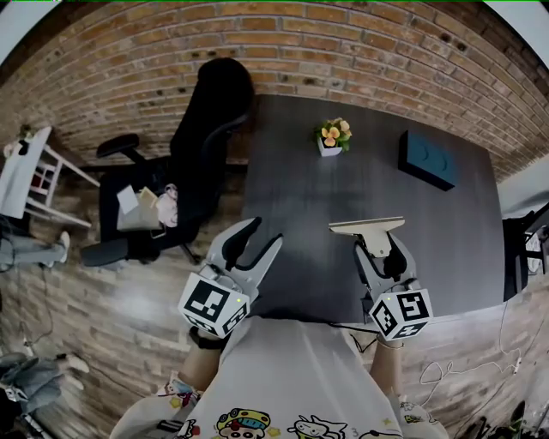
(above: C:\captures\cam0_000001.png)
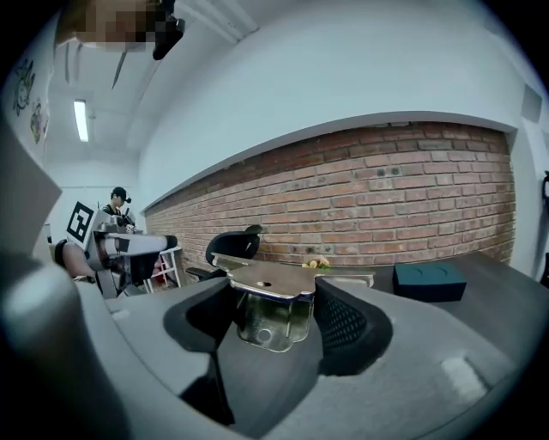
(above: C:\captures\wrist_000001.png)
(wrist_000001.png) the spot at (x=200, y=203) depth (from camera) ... 111.4 cm
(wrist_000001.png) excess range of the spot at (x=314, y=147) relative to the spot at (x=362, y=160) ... 9.8 cm
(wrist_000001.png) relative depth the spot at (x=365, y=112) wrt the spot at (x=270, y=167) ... -37.2 cm
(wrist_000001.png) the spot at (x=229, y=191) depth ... 90.9 cm
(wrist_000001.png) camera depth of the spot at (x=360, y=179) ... 52.4 cm
